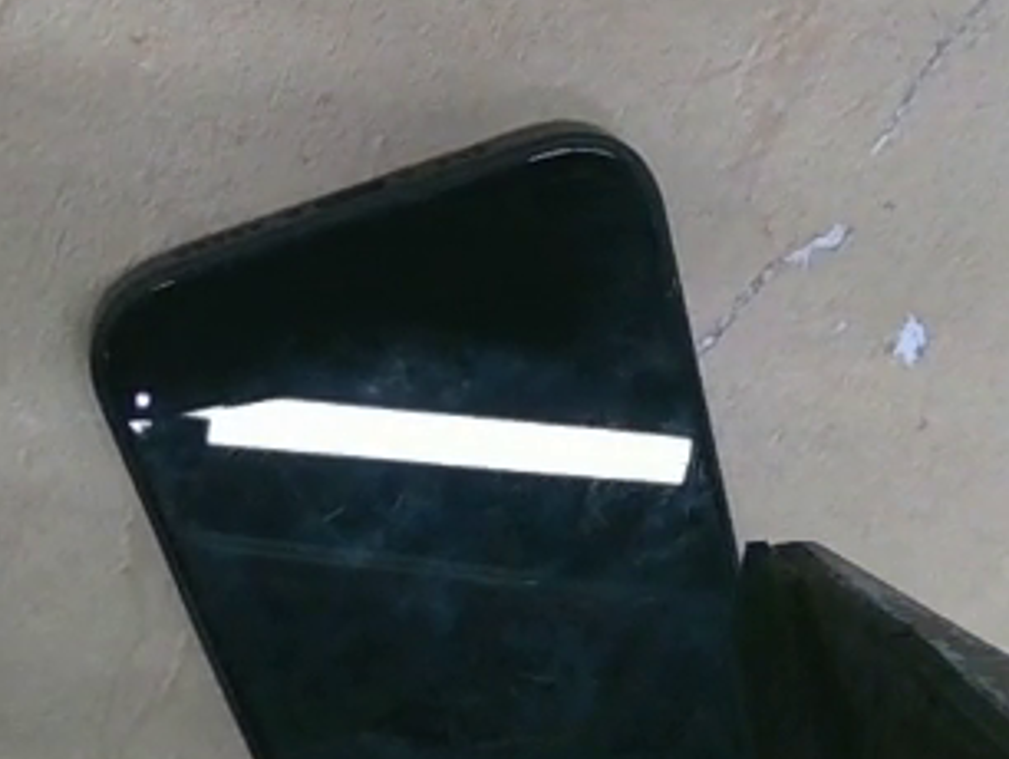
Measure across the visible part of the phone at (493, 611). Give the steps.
True size: about 7.1 cm
Edge pixels: (231, 703), (729, 529)
Size in the image = sqrt((729 - 231)^2 + (703 - 529)^2) = 528 px
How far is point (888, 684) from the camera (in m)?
0.12
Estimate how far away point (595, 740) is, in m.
0.20
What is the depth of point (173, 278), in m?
0.16
